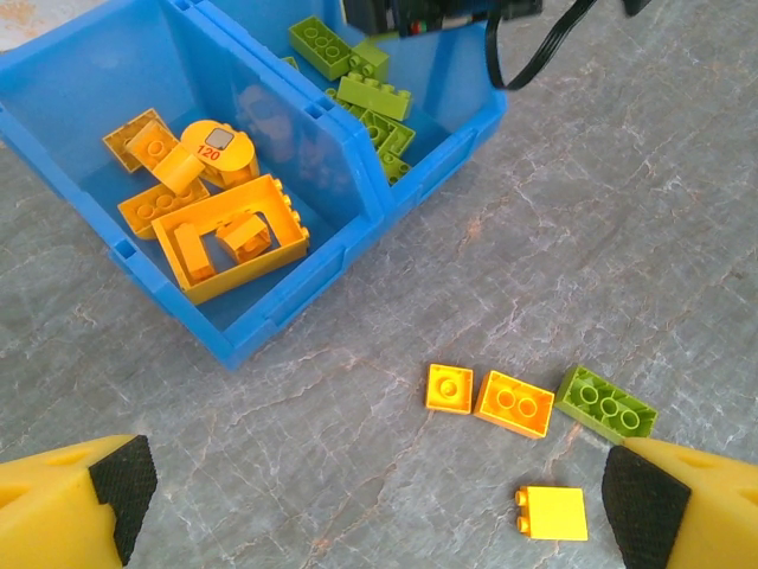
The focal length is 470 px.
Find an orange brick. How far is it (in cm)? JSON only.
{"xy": [553, 513], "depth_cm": 30.7}
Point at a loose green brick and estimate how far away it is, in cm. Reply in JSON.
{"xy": [606, 404], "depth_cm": 34.0}
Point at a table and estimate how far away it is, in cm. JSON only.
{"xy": [663, 213], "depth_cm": 42.8}
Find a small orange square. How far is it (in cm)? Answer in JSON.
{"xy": [449, 387], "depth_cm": 34.2}
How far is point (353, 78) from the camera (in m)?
0.419
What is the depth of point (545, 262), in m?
0.398
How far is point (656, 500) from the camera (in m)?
0.078
